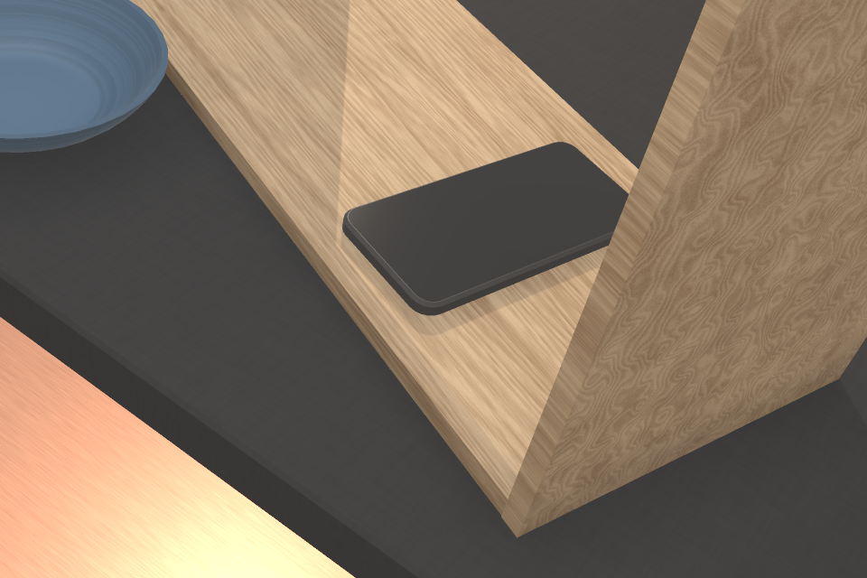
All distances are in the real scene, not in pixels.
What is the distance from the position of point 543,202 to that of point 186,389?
0.194 m

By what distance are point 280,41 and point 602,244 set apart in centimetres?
21.2

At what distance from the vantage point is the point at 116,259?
480mm

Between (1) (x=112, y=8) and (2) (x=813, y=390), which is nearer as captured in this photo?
(2) (x=813, y=390)

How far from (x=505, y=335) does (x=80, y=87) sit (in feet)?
0.818

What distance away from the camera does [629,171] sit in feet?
1.899

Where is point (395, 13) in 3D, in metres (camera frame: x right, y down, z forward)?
(-0.022, -0.159, 0.648)

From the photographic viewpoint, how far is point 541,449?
386 millimetres

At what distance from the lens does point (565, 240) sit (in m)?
0.516

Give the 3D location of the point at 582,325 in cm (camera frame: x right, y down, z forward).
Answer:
(4.6, 1.1, 34.7)

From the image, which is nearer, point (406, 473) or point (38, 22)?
point (406, 473)

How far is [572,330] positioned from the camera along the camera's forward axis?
486 millimetres

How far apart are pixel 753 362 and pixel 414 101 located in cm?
24.0

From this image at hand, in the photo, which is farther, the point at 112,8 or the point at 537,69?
the point at 537,69

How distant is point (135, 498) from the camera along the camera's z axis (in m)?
1.453

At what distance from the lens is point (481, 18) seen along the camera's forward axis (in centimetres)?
68.2

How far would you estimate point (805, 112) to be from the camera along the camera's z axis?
0.317 meters
